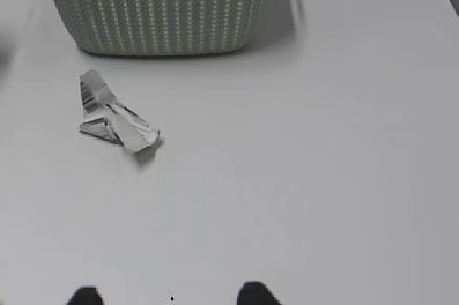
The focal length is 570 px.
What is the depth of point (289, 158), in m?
0.424
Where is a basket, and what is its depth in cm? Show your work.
Location: (124, 5)
Endpoints: (57, 6), (261, 6)
Size in the image = 261 − 57 = 204 px
True size ≈ 16.8 cm
Distance = focal length × true size ÷ size in the image = 570 × 16.8 ÷ 204 = 46.9 cm
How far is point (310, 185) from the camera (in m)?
0.408
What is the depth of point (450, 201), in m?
0.392
